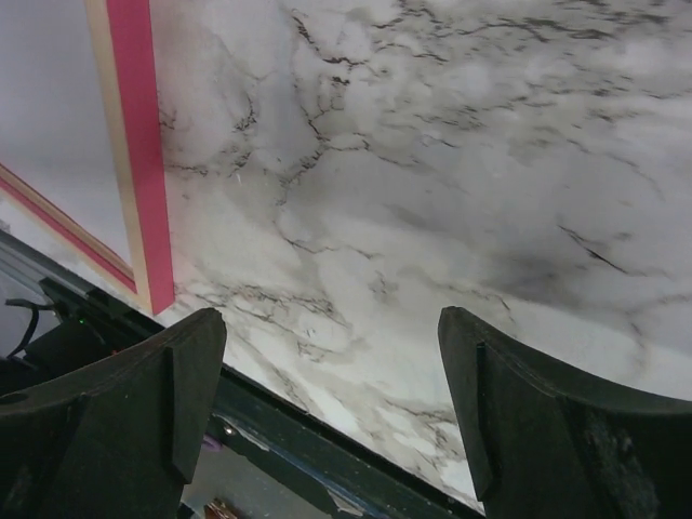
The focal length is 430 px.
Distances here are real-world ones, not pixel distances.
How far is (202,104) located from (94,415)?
15.5 centimetres

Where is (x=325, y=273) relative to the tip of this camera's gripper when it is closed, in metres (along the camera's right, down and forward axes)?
(-0.005, -0.014, 0.059)

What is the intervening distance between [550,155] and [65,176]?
1.070 feet

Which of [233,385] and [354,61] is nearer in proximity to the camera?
[354,61]

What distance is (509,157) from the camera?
0.13 metres

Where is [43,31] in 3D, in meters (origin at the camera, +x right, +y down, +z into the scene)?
(-0.166, -0.125, 0.228)

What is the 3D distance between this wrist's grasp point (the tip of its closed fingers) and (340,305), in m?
0.07

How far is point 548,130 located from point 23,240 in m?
0.53

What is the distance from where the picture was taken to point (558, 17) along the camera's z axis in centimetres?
10.6

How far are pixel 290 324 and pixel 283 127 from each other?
120 mm

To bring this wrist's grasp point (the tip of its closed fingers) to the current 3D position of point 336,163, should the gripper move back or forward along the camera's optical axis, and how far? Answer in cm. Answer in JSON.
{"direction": "forward", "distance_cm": 2.0}

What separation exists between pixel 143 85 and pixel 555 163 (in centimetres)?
18.1

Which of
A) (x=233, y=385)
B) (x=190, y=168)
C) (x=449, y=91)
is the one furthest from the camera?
(x=233, y=385)

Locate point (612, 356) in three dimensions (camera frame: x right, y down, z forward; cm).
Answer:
(9.2, 3.3, 14.7)

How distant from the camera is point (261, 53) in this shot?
0.16 m

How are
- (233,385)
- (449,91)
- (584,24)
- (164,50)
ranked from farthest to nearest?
(233,385)
(164,50)
(449,91)
(584,24)

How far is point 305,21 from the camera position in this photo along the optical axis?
14.3cm

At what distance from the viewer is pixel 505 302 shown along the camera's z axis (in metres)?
0.16

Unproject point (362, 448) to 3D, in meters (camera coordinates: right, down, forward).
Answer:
(0.009, 0.127, 0.289)

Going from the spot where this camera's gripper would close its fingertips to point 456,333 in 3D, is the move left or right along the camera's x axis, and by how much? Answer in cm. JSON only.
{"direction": "right", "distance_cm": 4.0}

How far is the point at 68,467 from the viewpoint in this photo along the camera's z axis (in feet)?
0.22

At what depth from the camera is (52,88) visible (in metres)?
0.26

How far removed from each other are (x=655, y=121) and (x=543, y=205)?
0.04 metres

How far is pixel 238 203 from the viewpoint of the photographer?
21.6 centimetres

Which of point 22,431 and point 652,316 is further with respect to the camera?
point 652,316

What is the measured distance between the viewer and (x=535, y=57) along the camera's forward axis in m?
0.11

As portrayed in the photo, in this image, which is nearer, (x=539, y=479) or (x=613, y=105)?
(x=539, y=479)
